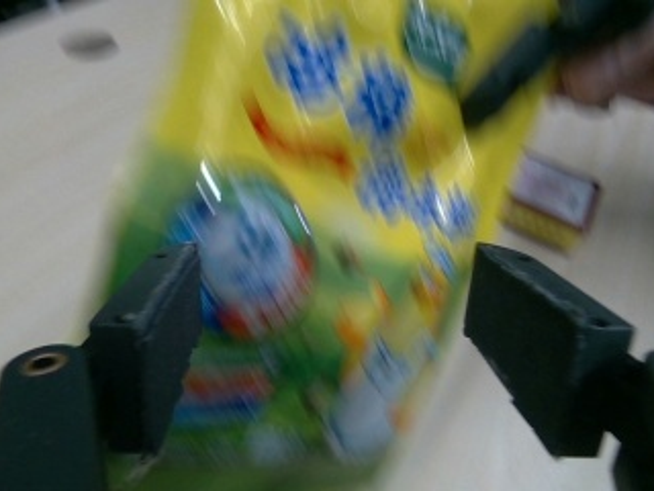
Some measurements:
<question>For this photo, is the spot at pixel <454, 397> or the spot at pixel <493, 271> closer to the camera?
[A] the spot at pixel <454, 397>
[B] the spot at pixel <493, 271></question>
<answer>B</answer>
<question>For this photo, is the spot at pixel <127, 299> or the spot at pixel <25, 113> closer to the camera?
[A] the spot at pixel <25, 113>
[B] the spot at pixel <127, 299></question>
<answer>B</answer>
<question>For this photo, is the spot at pixel <612, 391> or the spot at pixel <29, 99> closer to the camera?
[A] the spot at pixel <29, 99>
[B] the spot at pixel <612, 391></question>
<answer>B</answer>
<question>depth of the spot at pixel <135, 303>
[A] 6.7 centimetres
[B] 14.1 centimetres
[C] 1.5 centimetres
[D] 3.2 centimetres</question>
<answer>A</answer>
